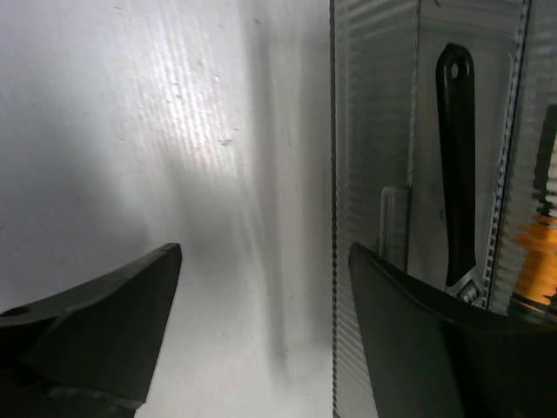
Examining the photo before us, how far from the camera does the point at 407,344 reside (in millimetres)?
83

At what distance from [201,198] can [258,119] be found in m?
0.057

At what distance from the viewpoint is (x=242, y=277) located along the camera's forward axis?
0.222m

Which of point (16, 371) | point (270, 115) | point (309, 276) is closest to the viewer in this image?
point (16, 371)

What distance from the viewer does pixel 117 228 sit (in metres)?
0.184

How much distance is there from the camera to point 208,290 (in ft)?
0.704

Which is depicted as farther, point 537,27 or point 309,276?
point 309,276

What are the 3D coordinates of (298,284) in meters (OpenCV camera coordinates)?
(0.014, 0.050, 0.243)

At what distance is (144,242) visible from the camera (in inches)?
7.53

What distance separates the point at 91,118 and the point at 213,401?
0.195 m

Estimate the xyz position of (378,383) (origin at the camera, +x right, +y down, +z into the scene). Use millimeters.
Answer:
(31, 53, 107)

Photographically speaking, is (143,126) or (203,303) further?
(203,303)

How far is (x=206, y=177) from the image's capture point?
0.198 meters

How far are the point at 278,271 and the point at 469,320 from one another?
170mm

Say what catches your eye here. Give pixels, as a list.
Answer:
- ribbed drawer [374, 174]

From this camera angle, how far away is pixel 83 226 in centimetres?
17.6

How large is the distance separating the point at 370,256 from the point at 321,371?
0.184 metres

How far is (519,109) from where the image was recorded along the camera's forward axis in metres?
0.134
